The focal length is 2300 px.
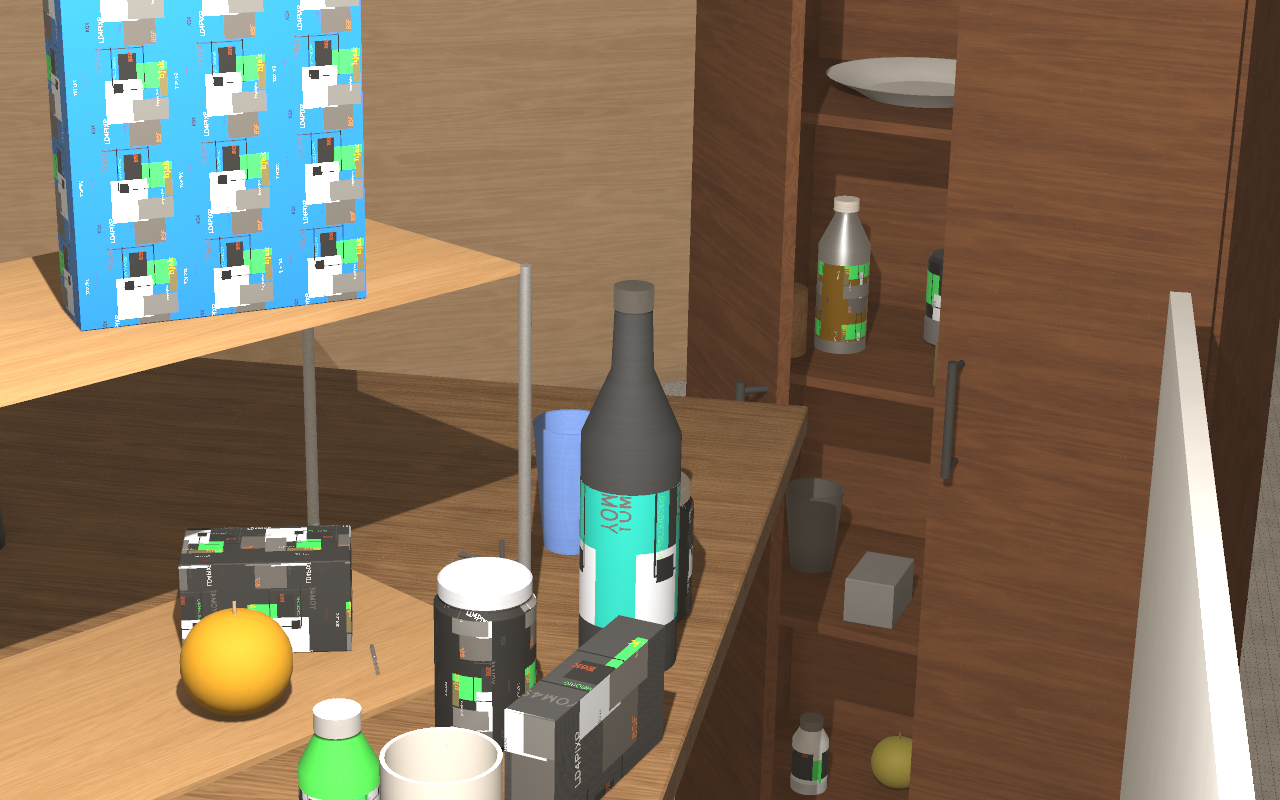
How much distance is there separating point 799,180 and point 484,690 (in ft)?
4.57

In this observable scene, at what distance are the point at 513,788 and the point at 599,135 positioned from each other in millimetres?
2943

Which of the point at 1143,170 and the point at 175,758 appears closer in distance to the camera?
the point at 175,758

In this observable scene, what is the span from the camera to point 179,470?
2.15m

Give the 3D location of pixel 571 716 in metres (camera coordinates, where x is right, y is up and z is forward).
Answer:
(-0.045, -0.208, 1.509)

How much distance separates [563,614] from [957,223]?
0.84 meters

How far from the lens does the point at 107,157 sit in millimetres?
1488

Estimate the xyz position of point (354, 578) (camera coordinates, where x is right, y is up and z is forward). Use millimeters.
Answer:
(-237, -148, 1907)

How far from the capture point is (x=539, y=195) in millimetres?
4363

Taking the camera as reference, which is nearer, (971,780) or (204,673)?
(204,673)

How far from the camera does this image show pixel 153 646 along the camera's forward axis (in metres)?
1.78

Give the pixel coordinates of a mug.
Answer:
(441, 765)

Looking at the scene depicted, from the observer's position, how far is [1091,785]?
103.06 inches

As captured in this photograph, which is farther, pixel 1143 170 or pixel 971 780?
pixel 971 780

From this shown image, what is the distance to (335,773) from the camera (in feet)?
4.64

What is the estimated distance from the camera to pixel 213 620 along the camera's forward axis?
1651mm

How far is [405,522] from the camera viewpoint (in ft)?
6.69

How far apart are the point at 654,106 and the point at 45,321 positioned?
2.92 metres
